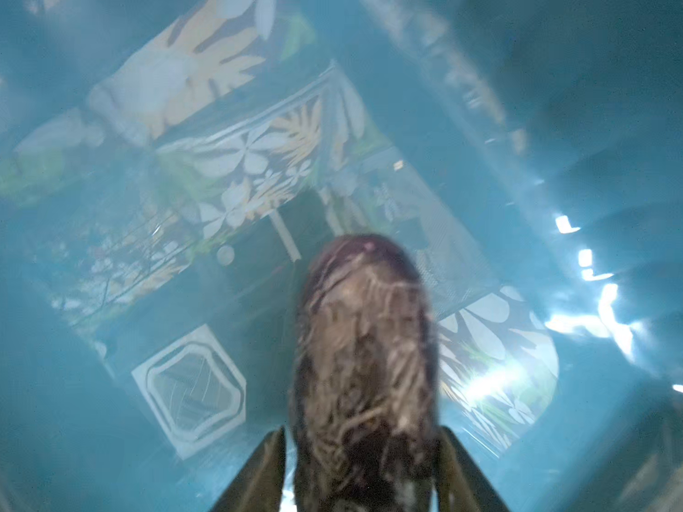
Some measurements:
Could you tell me the side and height adjustment to line the gripper up with the eggplant at pixel x=361, y=380? Give it in cm. Use a full sentence.

To aim the arm at the eggplant at pixel x=361, y=380, jog it 0.1 centimeters right and 3.3 centimeters up.

